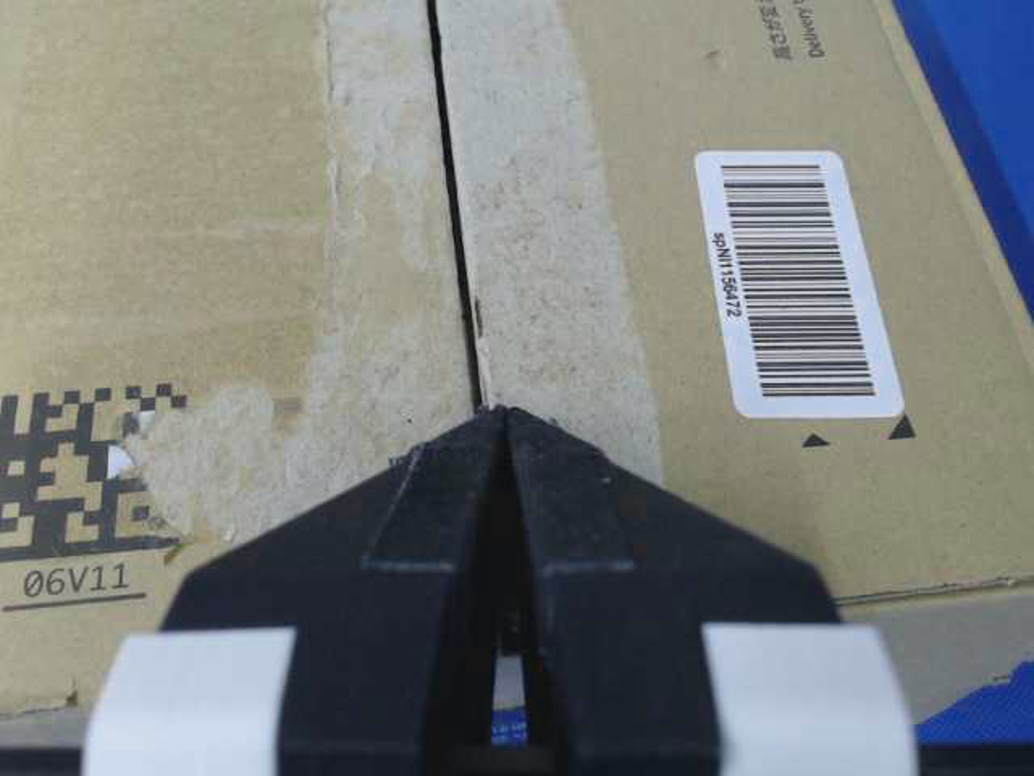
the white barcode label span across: 3.0 centimeters
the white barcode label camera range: 19.2 centimeters
